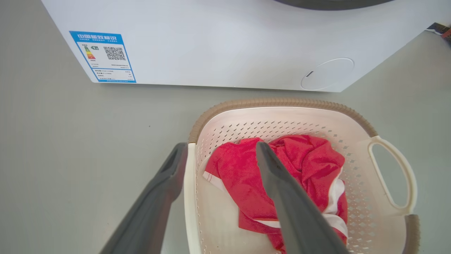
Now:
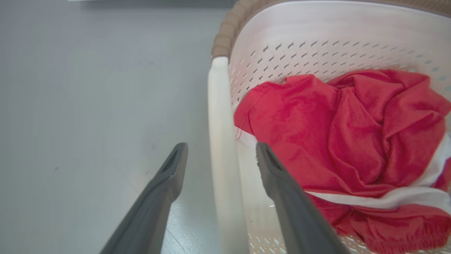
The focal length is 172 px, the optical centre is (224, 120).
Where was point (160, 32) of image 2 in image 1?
[156, 102]
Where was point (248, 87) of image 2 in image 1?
[216, 145]
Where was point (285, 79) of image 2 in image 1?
[240, 141]
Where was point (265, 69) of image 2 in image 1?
[225, 135]
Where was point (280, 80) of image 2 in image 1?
[237, 141]
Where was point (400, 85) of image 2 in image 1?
[311, 146]
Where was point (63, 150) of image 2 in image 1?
[71, 191]
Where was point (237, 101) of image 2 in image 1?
[209, 154]
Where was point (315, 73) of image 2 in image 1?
[261, 136]
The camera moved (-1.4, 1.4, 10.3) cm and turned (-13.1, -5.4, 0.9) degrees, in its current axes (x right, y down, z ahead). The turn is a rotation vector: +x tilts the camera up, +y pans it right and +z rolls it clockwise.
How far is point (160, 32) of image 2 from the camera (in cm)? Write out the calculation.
In image 1: (156, 102)
Lens distortion: small
Corrected for the turn = (156, 102) rotated by (13.1, 5.4, -0.9) degrees = (171, 63)
Parallax in y = 63 - 32 = 31 px
Pixels from centre = 63 - 120 = -57 px
Depth = (focal length · move down - pixels from centre · move ahead) / parallax = (172 · 1.4 - (-57) · 10.3) / 31 = (240.8 - (-587.1)) / 31 = 827.9 / 31 = 26.7 cm
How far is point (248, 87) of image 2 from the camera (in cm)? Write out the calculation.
In image 1: (216, 145)
Lens distortion: small
Corrected for the turn = (216, 145) rotated by (13.1, 5.4, -0.9) degrees = (232, 105)
Parallax in y = 105 - 87 = 18 px
Pixels from centre = 105 - 120 = -15 px
Depth = (focal length · move down - pixels from centre · move ahead) / parallax = (172 · 1.4 - (-15) · 10.3) / 18 = (240.8 - (-154.5)) / 18 = 395.3 / 18 = 22.0 cm
